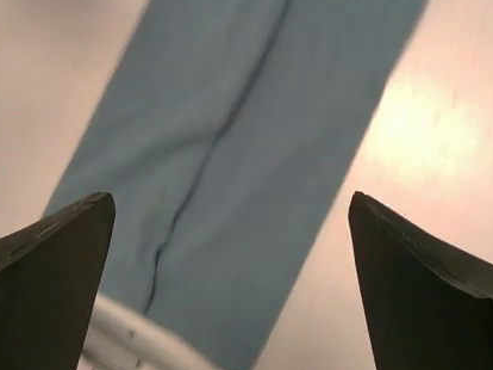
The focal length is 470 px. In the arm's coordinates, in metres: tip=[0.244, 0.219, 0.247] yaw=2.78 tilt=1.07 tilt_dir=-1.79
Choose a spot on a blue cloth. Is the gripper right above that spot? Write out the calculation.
Blue cloth: pixel (222, 140)
Where the gripper would land: (313, 223)
Error right in the picture ≈ -0.077 m
Error up in the picture ≈ 0.069 m
Picture right, in the arm's axes = (cos(yaw), sin(yaw)) = (cos(2.78), sin(2.78)) = (-0.935, 0.354)
Picture up, in the arm's axes = (-sin(yaw), cos(yaw)) = (-0.354, -0.935)
Move = error right · picture right + error up · picture up = -0.077 · (-0.935, 0.354) + 0.069 · (-0.354, -0.935) = (0.048, -0.092) m
New position = tip + move = (0.244, 0.219) + (0.048, -0.092) = (0.292, 0.127) m
Length of the move = √(0.048² + (-0.092)²) = 0.104 m
Lined up (within 0.02 m)? 0.104 ≥ 0.02, so no
